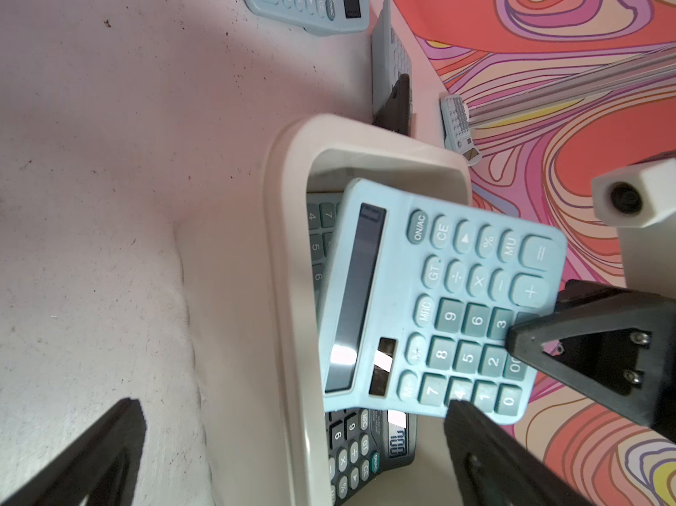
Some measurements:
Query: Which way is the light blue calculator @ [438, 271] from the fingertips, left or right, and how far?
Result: Right: 7.4 cm.
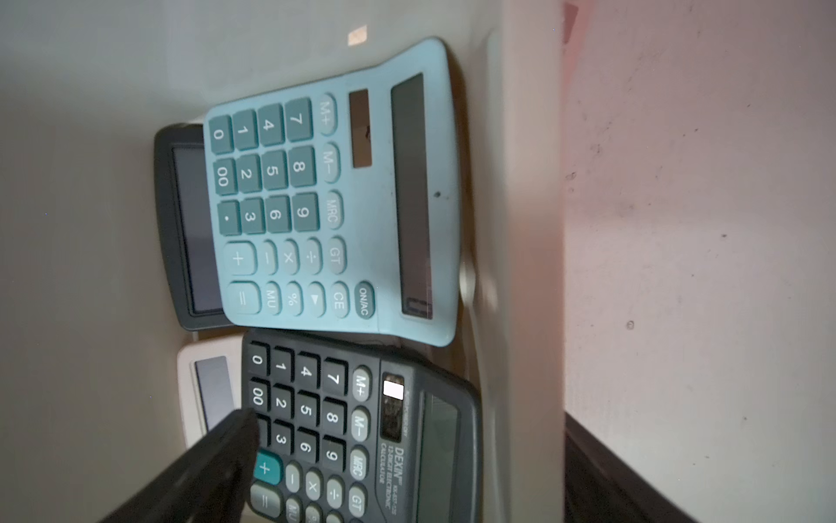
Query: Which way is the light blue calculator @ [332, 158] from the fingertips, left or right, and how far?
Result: Left: 3.6 cm.
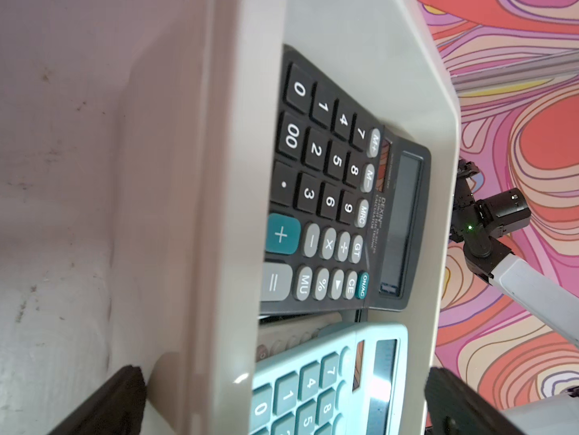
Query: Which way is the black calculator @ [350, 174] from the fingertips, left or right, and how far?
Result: Right: 2.9 cm.
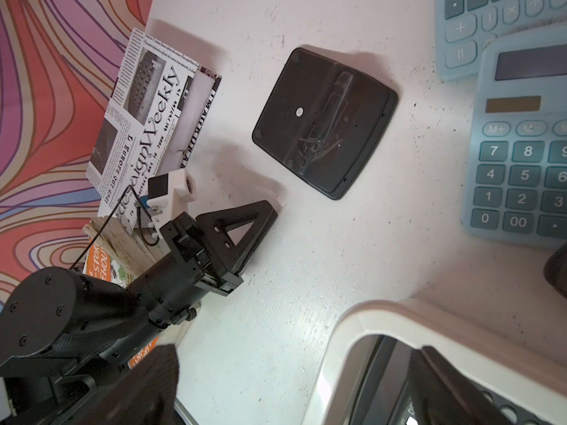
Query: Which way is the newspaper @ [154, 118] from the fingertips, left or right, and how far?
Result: Left: 21.1 cm.
